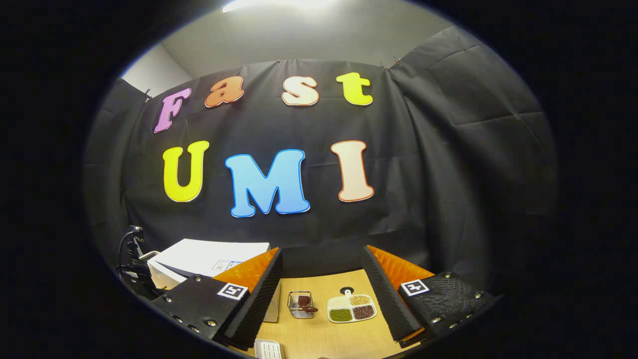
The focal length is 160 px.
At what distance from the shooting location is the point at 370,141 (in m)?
0.721

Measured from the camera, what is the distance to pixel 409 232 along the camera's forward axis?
0.694 m

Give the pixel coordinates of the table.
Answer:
[324, 339]

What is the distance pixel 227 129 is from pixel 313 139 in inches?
15.89

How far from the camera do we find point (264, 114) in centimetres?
62.8

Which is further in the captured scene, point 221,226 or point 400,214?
point 400,214

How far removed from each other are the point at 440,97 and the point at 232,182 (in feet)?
3.413

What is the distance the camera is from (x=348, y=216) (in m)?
0.678

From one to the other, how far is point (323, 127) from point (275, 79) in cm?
42.0

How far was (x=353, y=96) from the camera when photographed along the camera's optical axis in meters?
0.716

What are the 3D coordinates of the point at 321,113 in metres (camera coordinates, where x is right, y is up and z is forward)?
(0.006, 0.372, 0.683)

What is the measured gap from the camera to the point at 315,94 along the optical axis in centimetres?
68.2

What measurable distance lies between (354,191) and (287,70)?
2.703 ft

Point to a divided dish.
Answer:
(351, 308)

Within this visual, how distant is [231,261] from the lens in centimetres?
36.6

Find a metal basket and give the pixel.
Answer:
[300, 305]

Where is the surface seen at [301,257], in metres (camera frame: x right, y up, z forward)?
(-0.082, -0.371, 0.627)

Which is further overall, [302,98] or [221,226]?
[302,98]

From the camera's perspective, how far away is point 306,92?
2.208 feet
